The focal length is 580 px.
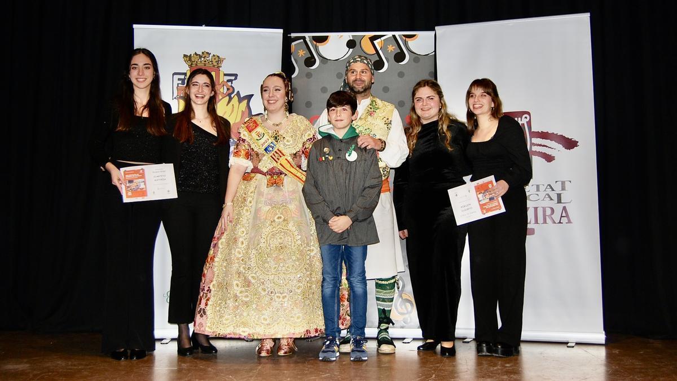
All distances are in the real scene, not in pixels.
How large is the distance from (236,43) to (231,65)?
164 mm

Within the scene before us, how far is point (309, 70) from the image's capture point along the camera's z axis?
4145 mm

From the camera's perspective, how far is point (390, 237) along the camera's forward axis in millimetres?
3441

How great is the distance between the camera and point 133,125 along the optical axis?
3248mm

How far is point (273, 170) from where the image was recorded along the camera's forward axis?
3.23 m

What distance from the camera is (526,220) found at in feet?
10.6

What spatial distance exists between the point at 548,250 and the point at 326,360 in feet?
5.45

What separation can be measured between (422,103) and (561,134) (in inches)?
42.6

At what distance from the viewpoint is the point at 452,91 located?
397cm

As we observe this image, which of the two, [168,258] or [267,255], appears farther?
[168,258]

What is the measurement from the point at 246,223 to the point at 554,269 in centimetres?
202

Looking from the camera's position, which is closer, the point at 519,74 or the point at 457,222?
the point at 457,222

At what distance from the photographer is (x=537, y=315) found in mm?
3777

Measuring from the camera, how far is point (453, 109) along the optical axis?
156 inches

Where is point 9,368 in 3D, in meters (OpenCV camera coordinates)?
(-1.70, 0.92, 3.01)

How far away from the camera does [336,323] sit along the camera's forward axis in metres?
3.12

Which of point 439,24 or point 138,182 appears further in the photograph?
point 439,24

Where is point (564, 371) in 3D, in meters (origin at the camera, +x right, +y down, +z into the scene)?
(1.12, 0.89, 2.87)

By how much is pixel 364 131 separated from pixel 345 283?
93 cm

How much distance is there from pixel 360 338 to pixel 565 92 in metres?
2.09

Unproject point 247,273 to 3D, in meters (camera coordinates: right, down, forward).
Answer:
(-0.49, 0.45, 3.13)
